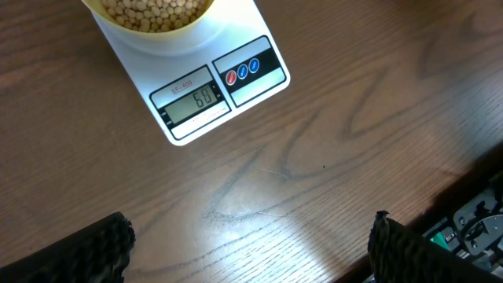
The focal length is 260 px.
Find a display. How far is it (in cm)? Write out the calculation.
Position in the image: (196, 101)
Edges: (169, 115), (213, 92)
Size in pixels = sqrt((213 - 169)**2 + (115 - 92)**2) = 50 px
Actual size ~ 5.2 cm
Depth = focal length * actual size / size in pixels = 260 * 5.2 / 50 = 27.0 cm
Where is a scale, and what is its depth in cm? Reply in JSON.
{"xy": [201, 86], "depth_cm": 26.8}
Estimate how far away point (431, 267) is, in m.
0.068
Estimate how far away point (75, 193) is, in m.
0.265
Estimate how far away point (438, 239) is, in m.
0.329
